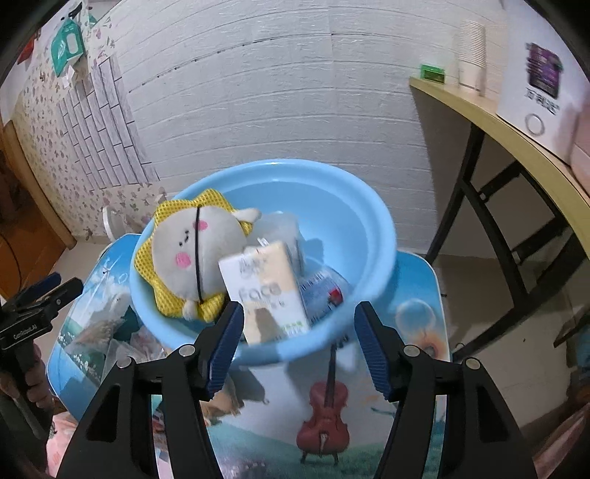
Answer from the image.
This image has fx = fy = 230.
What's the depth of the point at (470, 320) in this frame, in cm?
I'd say 67.4 cm.
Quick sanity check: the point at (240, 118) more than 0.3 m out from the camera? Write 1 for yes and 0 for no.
1
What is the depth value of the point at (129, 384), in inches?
Approximately 1.9 in.
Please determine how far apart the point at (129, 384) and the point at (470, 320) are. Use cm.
Roughly 100.6 cm in a straight line.
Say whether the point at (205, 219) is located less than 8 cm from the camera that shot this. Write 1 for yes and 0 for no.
0
